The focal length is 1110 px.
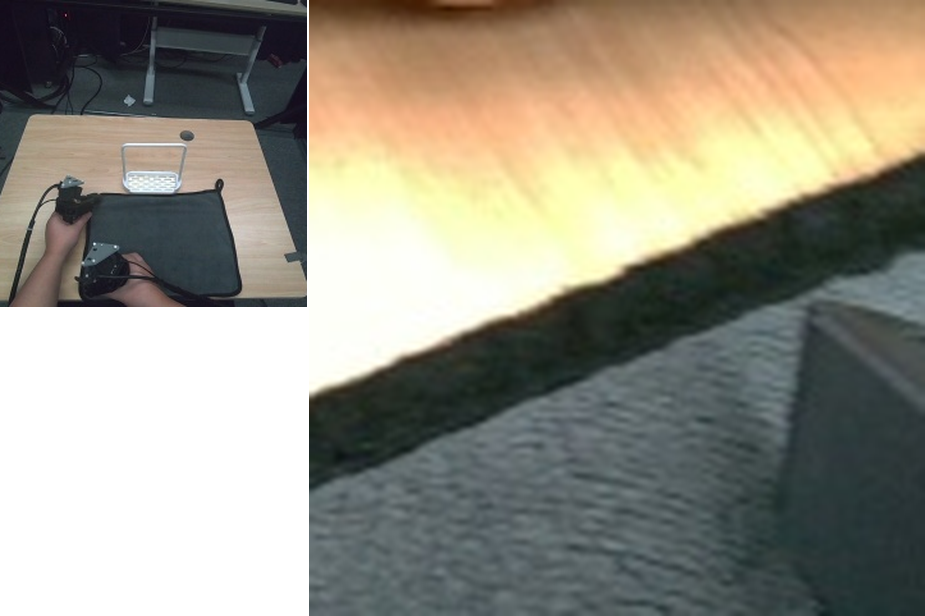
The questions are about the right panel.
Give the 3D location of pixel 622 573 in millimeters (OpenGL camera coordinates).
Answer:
(0, -26, -112)

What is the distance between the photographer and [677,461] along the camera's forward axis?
0.380 ft

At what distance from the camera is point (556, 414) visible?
119 millimetres

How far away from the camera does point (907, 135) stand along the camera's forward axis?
0.462 feet

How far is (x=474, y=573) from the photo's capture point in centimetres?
10.9

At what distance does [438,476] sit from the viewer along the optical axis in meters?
0.113

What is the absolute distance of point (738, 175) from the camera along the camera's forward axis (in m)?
0.134

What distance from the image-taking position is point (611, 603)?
0.110 metres

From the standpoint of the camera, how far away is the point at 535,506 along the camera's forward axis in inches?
4.48

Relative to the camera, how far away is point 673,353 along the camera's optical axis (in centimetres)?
12.5

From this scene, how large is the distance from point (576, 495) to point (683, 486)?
1.2 centimetres

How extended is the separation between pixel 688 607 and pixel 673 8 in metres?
0.078

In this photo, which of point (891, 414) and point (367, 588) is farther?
point (367, 588)

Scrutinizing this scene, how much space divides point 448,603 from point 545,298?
35mm

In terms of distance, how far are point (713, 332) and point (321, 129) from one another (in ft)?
0.168

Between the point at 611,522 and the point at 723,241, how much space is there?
0.035m

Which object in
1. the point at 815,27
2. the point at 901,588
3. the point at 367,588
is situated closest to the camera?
the point at 901,588

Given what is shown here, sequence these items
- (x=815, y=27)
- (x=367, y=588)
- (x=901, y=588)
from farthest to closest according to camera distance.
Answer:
(x=815, y=27) → (x=367, y=588) → (x=901, y=588)

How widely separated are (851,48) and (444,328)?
0.064m

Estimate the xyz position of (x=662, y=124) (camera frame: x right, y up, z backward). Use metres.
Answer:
(0.005, 0.022, -0.136)

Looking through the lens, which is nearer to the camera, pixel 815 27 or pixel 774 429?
pixel 774 429

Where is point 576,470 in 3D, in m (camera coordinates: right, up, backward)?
(-0.005, -0.017, -0.116)
